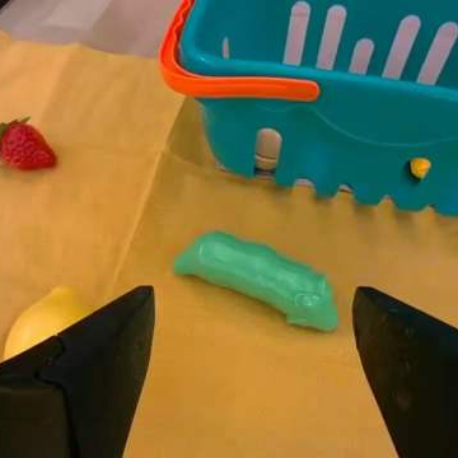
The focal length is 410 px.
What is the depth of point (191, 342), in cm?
20.8
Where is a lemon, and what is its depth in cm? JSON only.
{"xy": [50, 317], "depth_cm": 17.7}
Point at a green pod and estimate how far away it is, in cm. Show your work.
Position in the image: (256, 276)
Opposite edges: (190, 245), (336, 309)
Span in the image = sqrt((336 - 190)^2 + (309 - 245)^2) = 159 px
Physical span: about 8.1 cm
Distance from the camera = focal length * physical span / span in the image = 410 * 8.1 / 159 = 20.9 cm
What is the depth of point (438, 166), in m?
0.202
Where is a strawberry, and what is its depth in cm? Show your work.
Position in the image: (18, 144)
Opposite edges: (6, 122), (16, 168)
Span in the image = sqrt((16 - 6)^2 + (168 - 122)^2) = 47 px
Physical span: about 2.9 cm
Distance from the camera = focal length * physical span / span in the image = 410 * 2.9 / 47 = 25.3 cm
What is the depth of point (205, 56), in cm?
18.7
